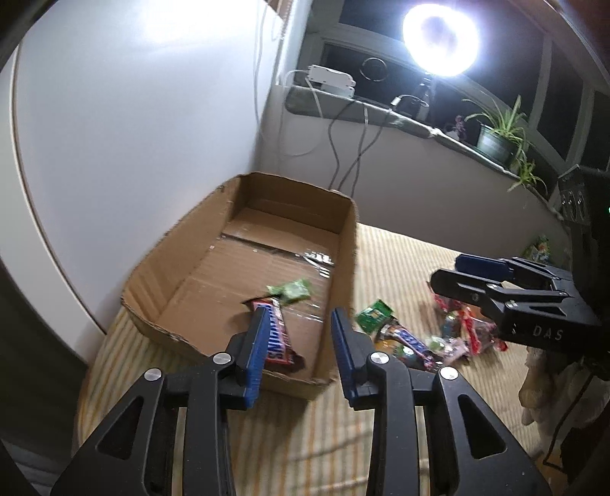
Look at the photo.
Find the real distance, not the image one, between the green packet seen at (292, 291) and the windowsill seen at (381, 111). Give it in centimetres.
55.0 cm.

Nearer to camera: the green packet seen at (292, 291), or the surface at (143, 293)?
The surface at (143, 293).

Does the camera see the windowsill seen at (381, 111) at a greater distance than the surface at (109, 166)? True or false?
True.

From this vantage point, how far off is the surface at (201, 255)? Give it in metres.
0.253 m.

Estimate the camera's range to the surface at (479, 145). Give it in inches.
23.6 in.

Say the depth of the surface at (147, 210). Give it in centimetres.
22.1 cm.

